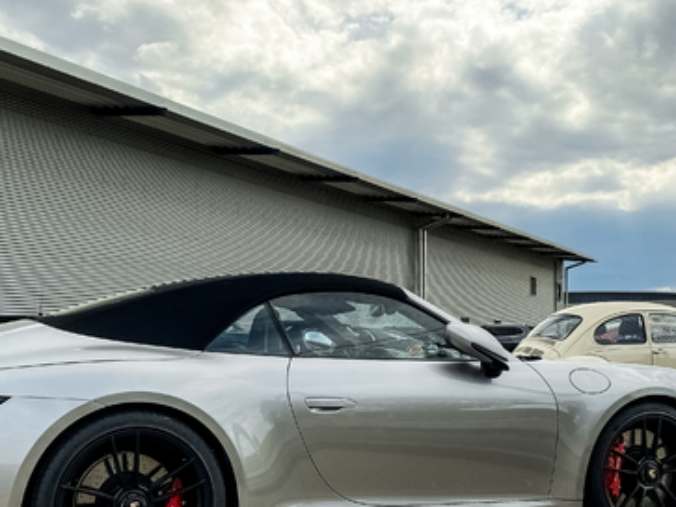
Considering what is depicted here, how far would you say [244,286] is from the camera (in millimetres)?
3918

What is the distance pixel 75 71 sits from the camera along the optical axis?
53.7 ft

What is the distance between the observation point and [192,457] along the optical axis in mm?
3391

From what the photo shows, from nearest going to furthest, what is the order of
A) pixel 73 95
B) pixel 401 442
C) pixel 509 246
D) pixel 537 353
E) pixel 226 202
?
pixel 401 442 < pixel 537 353 < pixel 73 95 < pixel 226 202 < pixel 509 246

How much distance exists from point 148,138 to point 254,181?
13.5 ft

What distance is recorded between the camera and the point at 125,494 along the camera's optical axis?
10.8 ft

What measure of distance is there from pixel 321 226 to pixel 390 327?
75.7ft

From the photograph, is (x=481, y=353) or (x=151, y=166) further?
(x=151, y=166)

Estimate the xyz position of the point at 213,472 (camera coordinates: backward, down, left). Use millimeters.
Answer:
(-3404, 833, 475)

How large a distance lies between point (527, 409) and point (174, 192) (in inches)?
695

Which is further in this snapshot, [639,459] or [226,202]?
[226,202]

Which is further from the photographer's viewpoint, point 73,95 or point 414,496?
point 73,95

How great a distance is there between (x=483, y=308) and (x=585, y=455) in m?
35.0

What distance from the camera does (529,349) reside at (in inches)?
453

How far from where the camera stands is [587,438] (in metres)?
4.19

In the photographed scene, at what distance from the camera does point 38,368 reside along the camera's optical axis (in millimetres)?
3324

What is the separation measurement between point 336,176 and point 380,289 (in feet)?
70.9

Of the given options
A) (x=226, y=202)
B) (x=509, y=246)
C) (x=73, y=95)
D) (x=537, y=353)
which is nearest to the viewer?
(x=537, y=353)

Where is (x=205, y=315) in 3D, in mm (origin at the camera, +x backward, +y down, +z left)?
(-3740, 259, 549)

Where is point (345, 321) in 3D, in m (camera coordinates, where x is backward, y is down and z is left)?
(-3.96, 0.30, -0.03)

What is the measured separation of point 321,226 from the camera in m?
27.1

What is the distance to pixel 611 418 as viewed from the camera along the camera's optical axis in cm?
431

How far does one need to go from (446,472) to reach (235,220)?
19.4 meters
